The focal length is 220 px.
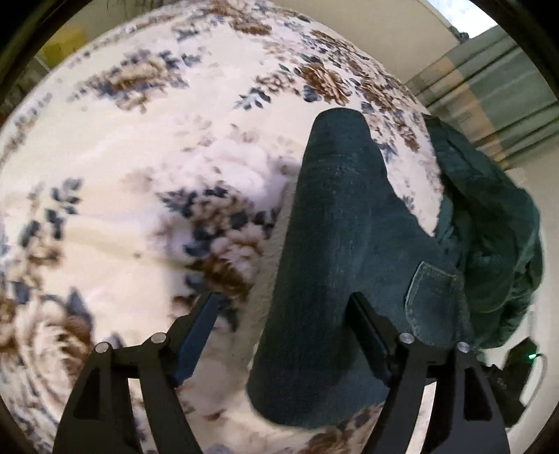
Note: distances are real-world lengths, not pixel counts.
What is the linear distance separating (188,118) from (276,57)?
0.330m

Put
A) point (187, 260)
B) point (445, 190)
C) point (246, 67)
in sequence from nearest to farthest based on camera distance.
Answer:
point (187, 260)
point (246, 67)
point (445, 190)

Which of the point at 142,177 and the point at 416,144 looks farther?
the point at 416,144

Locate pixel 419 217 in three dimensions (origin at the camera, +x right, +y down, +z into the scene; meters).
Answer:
(0.343, -0.045, 0.452)

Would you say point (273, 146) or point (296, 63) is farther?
point (296, 63)

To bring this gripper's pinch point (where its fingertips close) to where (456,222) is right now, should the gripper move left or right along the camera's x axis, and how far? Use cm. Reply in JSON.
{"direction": "right", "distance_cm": 51.4}

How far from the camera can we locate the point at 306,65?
0.440 m

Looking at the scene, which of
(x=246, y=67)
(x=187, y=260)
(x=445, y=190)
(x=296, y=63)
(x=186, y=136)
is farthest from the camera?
(x=445, y=190)

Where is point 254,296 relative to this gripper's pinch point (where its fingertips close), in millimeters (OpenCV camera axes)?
(-31, 36, 108)

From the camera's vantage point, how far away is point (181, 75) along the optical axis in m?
0.288

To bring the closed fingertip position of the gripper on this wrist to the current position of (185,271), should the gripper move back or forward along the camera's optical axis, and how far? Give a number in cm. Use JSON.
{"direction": "forward", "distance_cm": 8.6}

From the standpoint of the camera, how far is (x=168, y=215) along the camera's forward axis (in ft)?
0.747

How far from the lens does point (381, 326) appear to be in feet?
0.272

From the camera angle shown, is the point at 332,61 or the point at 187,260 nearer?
the point at 187,260

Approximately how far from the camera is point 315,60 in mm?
464

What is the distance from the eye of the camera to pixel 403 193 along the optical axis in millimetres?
443

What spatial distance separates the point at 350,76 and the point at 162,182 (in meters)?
0.646

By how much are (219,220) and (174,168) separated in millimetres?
100

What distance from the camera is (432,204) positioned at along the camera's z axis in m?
0.503

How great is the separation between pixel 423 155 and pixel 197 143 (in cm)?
68.3

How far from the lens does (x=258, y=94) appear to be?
344 mm

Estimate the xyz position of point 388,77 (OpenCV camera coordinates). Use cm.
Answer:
(47.3, -70.2, 66.2)

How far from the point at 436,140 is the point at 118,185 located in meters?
0.981

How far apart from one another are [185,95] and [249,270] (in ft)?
1.032

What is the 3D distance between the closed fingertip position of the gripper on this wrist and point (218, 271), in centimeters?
12.5

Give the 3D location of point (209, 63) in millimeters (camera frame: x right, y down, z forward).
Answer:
(-152, -363, 320)

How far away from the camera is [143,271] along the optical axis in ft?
0.647
